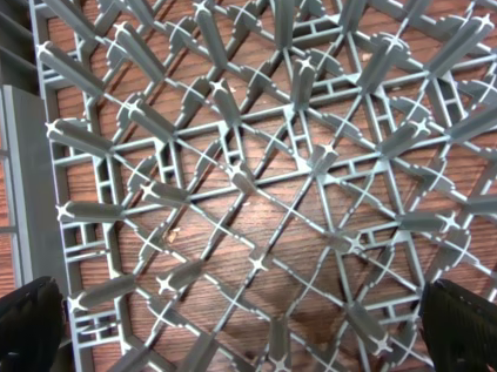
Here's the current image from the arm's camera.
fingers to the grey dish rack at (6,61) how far Approximately 28.5 cm
